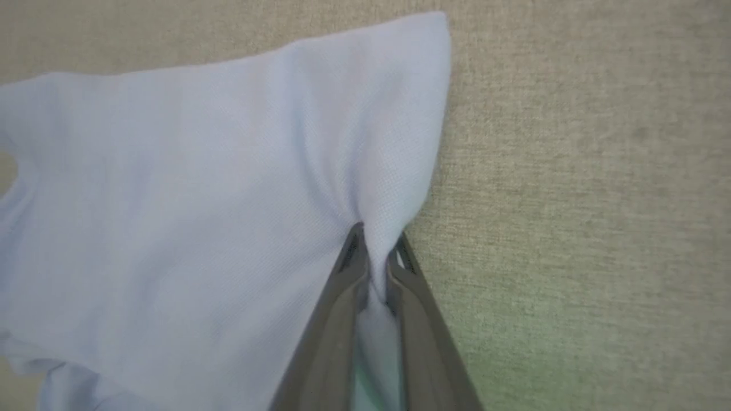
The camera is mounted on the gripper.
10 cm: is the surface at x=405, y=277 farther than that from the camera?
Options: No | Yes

No

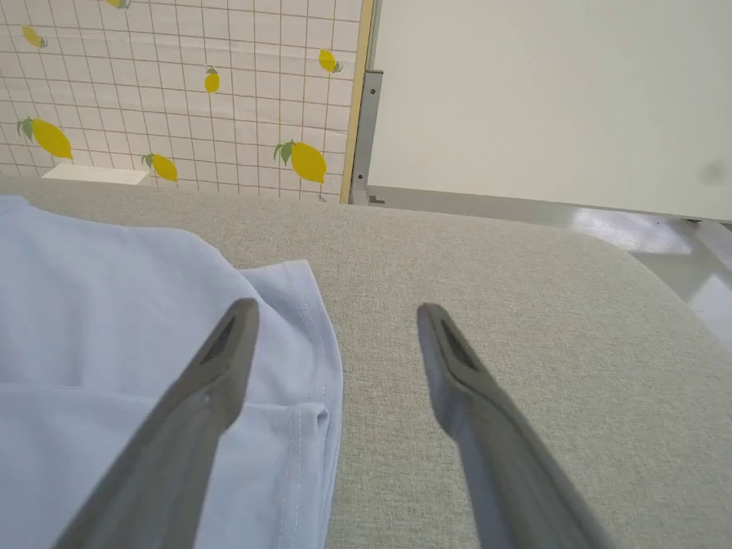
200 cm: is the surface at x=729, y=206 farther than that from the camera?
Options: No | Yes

No

